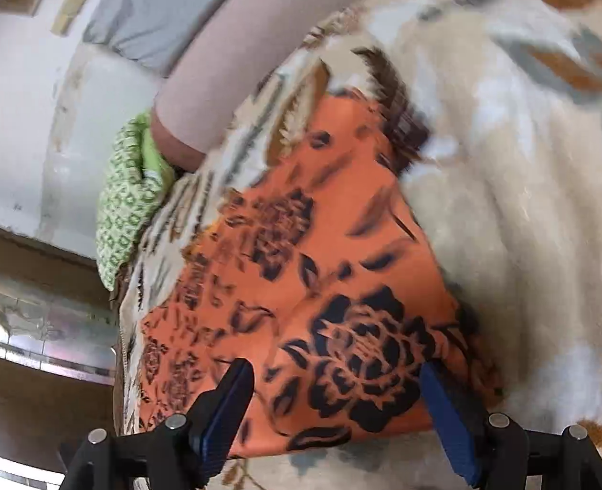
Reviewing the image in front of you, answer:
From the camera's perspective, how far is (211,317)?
0.896 feet

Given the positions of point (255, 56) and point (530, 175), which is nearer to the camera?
point (530, 175)

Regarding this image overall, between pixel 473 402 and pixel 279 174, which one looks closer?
pixel 473 402

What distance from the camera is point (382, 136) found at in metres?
0.177

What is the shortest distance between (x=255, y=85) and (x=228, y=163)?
0.708 feet

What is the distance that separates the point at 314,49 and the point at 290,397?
0.496 meters

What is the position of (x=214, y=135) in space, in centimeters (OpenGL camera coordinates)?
(-21.3, 26.9, -66.3)

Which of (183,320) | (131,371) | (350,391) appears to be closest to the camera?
(350,391)

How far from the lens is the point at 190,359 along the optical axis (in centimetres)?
27.8

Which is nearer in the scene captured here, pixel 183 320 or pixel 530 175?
pixel 530 175

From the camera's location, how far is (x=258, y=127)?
45.9cm

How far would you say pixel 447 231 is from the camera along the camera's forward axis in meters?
0.150

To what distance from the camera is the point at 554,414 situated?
6.8cm

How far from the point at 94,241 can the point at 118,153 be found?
772 millimetres

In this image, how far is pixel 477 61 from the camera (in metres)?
0.133

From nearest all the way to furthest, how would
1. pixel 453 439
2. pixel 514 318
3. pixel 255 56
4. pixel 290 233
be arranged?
pixel 453 439 → pixel 514 318 → pixel 290 233 → pixel 255 56

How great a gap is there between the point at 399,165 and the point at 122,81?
3.311ft

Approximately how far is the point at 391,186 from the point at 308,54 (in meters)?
0.407

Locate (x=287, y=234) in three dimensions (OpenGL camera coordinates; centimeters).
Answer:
(-1.0, 0.8, -22.6)

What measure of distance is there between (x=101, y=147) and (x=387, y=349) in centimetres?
122.7

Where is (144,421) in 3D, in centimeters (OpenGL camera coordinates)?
(-25.5, -26.1, -35.2)

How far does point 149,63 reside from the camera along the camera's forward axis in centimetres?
62.0

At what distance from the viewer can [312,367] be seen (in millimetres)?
151
